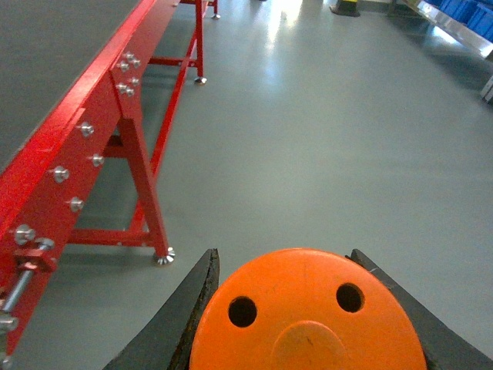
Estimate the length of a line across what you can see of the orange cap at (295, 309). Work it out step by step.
Real size ≈ 4.2 cm
Endpoints: (206, 309), (402, 309)
Apparent size = 402 − 206 = 196 px
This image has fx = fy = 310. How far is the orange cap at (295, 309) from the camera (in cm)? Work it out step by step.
Distance = focal length × real size / apparent size = 310 × 4.2 / 196 = 6.6 cm
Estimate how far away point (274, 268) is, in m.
0.068
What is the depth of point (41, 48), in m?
0.535
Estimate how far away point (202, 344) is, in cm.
6.1
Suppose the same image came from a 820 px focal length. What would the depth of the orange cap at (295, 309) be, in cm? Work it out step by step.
Distance = focal length × real size / apparent size = 820 × 4.2 / 196 = 17.6 cm
